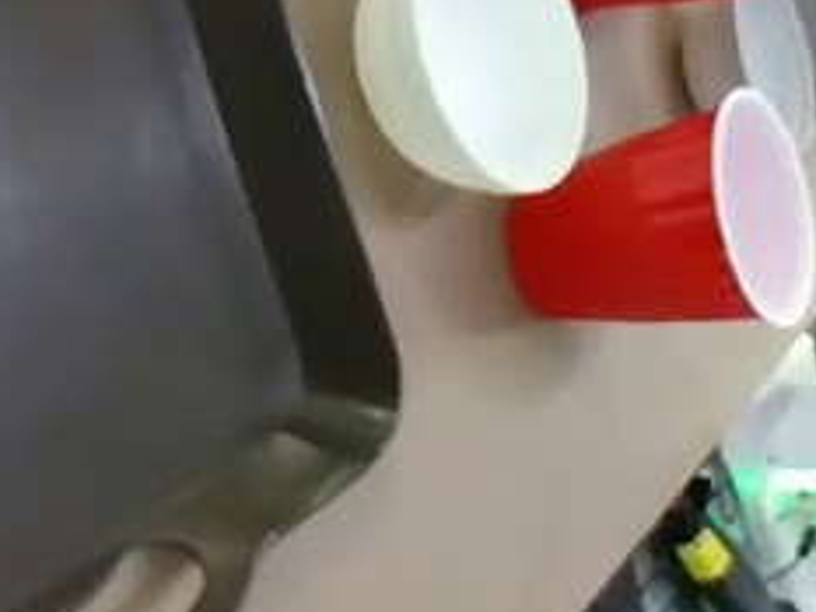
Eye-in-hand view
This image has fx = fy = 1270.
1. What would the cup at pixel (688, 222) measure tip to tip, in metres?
0.131
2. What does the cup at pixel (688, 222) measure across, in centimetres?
7.7
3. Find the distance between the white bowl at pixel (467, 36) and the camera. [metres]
0.465
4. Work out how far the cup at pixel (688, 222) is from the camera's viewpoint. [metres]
0.477
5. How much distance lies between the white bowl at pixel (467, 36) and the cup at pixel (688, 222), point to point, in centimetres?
10.8
